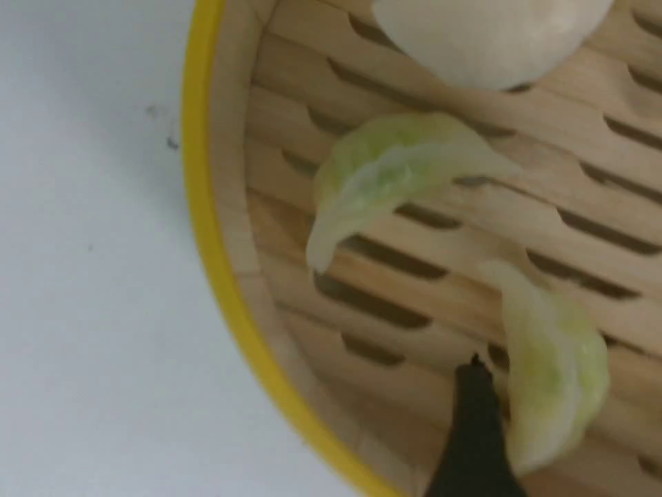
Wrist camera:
Which is closer: point (467, 475), point (118, 256)?
A: point (467, 475)
B: point (118, 256)
A
What is the distance between the camera and point (21, 138)?
A: 21 centimetres
B: 44 centimetres
C: 10 centimetres
D: 93 centimetres
A
Distance from camera: which is greater, point (487, 217) or point (43, 38)?
A: point (43, 38)
B: point (487, 217)
A
How far is point (451, 179) from where the picture was taken?
A: 4 centimetres
B: 16 centimetres
C: 8 centimetres
D: 2 centimetres
B
Estimate the real-world distance between point (402, 330) and point (118, 256).
A: 15 centimetres
B: 4 centimetres
C: 10 centimetres
D: 6 centimetres
C
How far is point (402, 330) from me, looking through this camera?
A: 10 centimetres
B: 16 centimetres
C: 4 centimetres
D: 6 centimetres
B
Measure the straight-line distance from point (21, 138) to point (467, 475).
A: 19 centimetres
B: 13 centimetres
A
